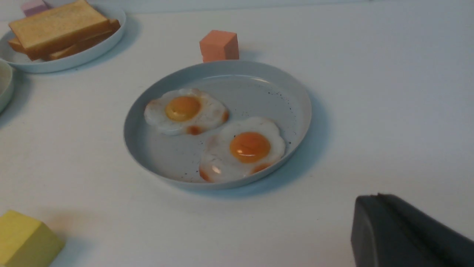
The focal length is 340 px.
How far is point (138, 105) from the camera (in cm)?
35.8
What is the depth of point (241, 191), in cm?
28.6
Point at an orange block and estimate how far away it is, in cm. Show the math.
Location: (219, 43)
Edges: (200, 46), (237, 43)
Apparent size = sqrt((237 - 200)**2 + (46 - 43)**2) = 37 px
Real size ~ 4.7 cm
Distance = focal length * real size / apparent size = 340 * 4.7 / 37 = 43.2 cm
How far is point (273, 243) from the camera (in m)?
0.249
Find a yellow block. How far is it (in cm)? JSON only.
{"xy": [32, 246], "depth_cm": 23.6}
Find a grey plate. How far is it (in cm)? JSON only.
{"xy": [257, 90], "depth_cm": 37.9}
